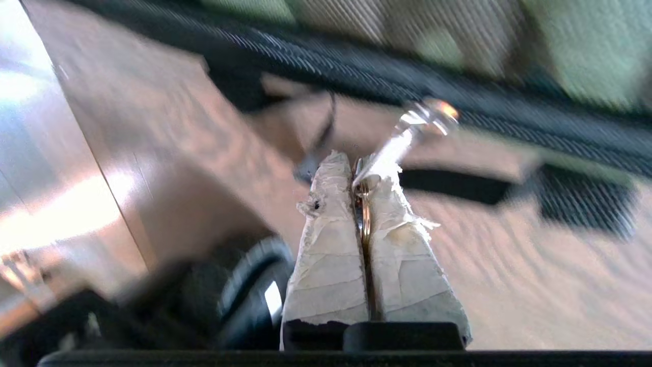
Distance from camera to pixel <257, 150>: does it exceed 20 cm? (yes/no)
Yes.
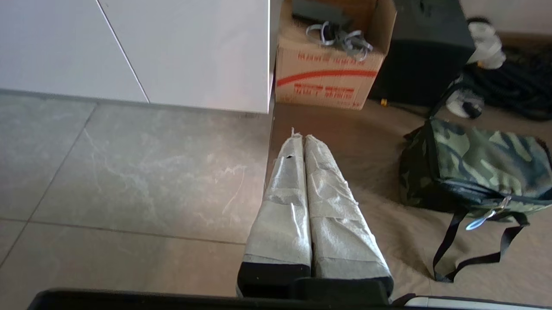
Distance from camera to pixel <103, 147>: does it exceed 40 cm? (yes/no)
Yes.
